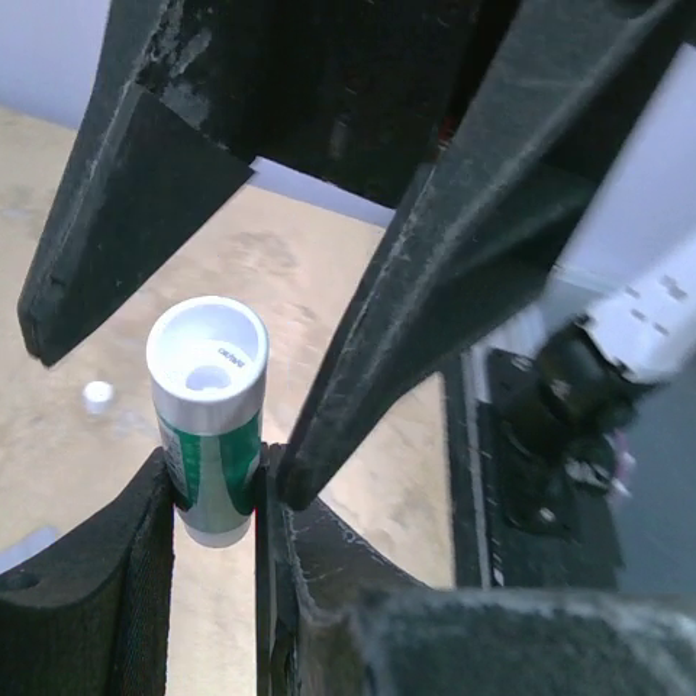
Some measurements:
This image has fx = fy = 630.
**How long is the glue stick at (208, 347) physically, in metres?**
Approximately 0.041 metres

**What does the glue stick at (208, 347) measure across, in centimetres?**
Approximately 1.7 centimetres

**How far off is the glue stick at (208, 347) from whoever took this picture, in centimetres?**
Approximately 10.3 centimetres

